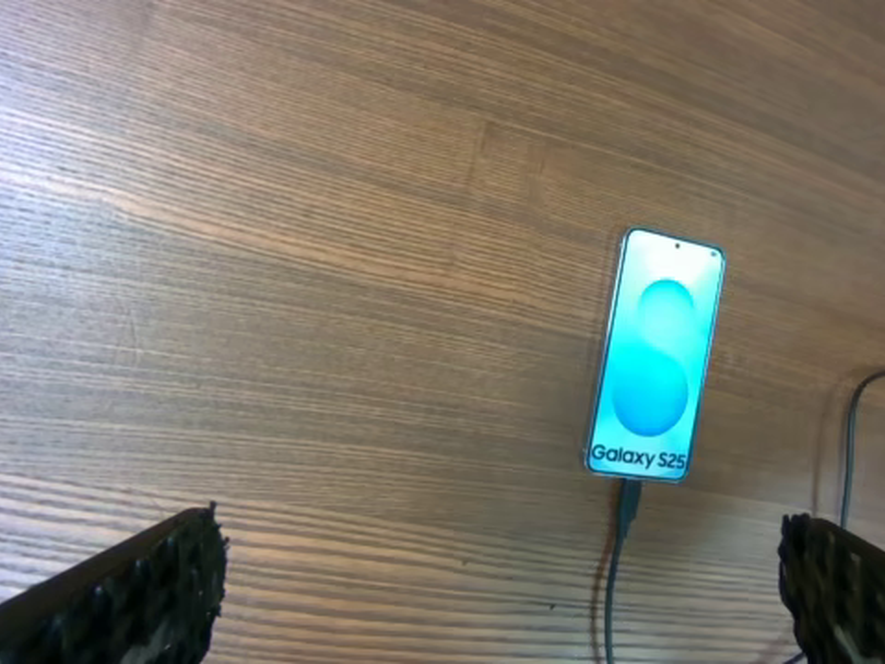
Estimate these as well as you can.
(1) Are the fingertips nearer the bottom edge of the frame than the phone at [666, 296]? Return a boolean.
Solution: True.
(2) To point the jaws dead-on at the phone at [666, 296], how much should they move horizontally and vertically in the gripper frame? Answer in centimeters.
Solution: Shift 9.2 cm to the right and 6.5 cm down.
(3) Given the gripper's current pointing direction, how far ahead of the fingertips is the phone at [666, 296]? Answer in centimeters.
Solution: About 26.2 cm along the axis.
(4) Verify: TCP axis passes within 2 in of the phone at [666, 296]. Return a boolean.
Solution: false
